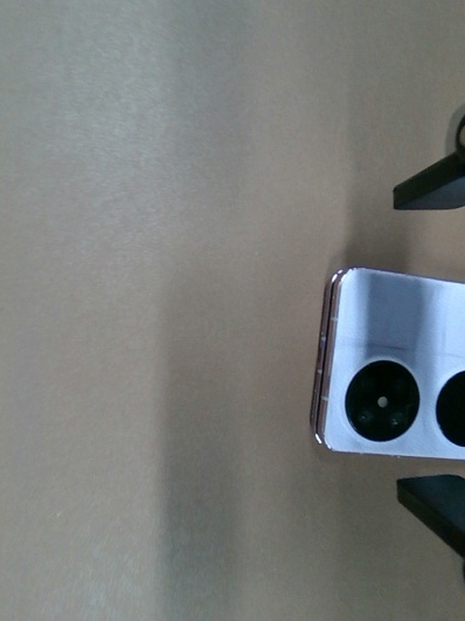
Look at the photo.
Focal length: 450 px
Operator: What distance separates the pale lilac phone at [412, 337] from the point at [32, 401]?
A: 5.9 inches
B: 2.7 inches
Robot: A
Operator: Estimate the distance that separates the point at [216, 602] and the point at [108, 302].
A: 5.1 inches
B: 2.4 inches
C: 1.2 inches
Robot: A
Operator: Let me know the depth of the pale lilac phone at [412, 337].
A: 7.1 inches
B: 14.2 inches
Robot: A
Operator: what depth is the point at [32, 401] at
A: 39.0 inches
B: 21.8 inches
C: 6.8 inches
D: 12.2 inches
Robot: C
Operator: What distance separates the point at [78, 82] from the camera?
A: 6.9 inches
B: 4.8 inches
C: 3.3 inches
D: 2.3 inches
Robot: A
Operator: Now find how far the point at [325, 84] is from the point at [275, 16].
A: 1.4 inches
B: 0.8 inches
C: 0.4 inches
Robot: A
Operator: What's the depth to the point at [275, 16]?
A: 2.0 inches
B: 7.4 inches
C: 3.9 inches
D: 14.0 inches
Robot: B
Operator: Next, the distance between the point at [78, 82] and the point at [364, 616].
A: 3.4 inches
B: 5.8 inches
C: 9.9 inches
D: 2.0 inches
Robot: C
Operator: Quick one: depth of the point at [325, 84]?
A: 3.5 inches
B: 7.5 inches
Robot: B
